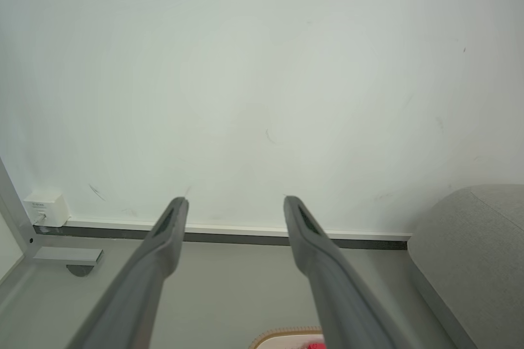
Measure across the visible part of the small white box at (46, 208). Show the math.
Physical size ~ 10.0 cm
Opposite edges: (46, 192), (46, 226)
Apparent size = 226 - 192 = 34 px
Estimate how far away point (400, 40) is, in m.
0.481
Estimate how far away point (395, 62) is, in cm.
50.1
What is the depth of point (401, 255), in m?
0.766
